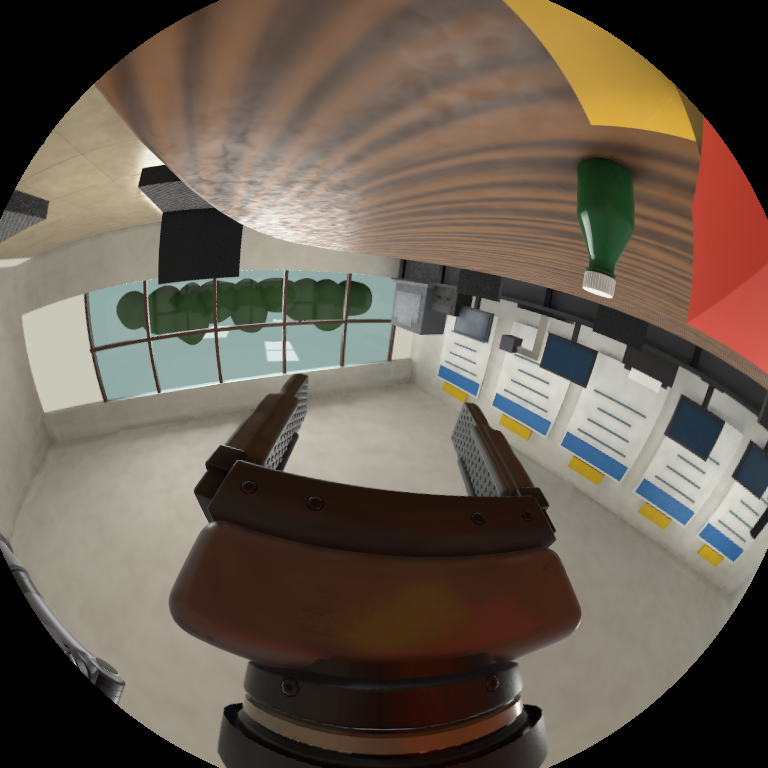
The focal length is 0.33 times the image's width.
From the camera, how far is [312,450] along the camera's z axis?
3.365 meters

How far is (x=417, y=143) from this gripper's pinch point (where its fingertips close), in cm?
27.3

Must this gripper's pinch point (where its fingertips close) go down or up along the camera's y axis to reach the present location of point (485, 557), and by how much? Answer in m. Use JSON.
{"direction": "down", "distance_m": 0.027}

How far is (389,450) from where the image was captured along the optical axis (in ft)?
11.821

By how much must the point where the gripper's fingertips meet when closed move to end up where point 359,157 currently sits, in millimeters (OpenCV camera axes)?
(-31, -298, 71)

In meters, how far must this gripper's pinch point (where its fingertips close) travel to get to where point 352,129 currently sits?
0.271

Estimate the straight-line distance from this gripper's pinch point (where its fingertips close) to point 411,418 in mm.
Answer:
4439

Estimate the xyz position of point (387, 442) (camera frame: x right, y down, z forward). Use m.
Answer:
(0.054, 0.894, 3.778)

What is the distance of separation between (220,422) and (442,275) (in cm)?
415.7

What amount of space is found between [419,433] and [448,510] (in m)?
4.157

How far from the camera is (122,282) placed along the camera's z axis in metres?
1.975

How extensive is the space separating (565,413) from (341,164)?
13.393 feet

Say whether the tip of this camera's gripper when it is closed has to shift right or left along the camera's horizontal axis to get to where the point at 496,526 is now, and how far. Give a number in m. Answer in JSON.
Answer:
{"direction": "right", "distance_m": 0.030}

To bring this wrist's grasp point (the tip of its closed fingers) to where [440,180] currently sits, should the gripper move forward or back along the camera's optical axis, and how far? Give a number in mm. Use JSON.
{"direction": "forward", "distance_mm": 116}

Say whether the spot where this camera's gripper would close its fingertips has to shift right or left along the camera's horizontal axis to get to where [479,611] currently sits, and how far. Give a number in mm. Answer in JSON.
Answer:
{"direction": "right", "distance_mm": 19}

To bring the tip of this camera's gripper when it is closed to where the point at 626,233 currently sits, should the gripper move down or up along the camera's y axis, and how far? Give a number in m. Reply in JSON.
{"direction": "up", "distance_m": 0.141}

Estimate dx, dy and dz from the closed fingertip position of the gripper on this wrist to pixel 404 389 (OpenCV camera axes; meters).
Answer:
(0.461, 0.109, 5.500)

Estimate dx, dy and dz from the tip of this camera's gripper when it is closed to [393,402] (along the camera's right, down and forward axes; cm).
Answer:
(18.9, 35.4, 486.0)

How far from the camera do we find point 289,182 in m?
0.303

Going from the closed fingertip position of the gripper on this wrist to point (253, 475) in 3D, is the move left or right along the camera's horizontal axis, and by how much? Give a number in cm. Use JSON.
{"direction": "left", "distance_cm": 3.5}
